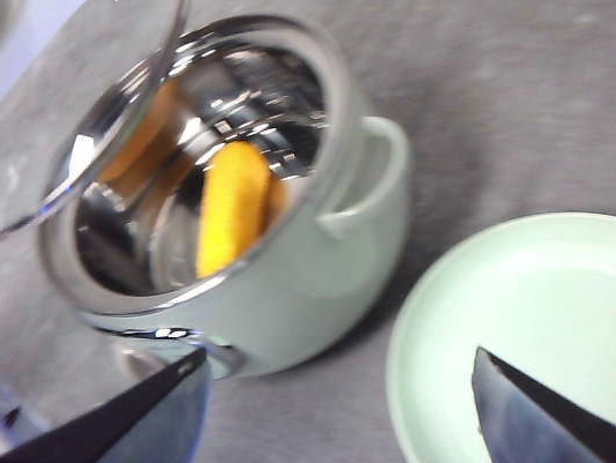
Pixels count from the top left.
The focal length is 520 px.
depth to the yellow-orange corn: 37.0 cm
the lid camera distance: 40.4 cm
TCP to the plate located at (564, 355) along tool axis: 15.3 cm
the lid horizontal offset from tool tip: 20.6 cm left
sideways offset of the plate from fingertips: 13.2 cm right
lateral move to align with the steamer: 2.4 cm left
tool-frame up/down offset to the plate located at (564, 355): 9.2 cm down
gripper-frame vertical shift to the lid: 1.6 cm up
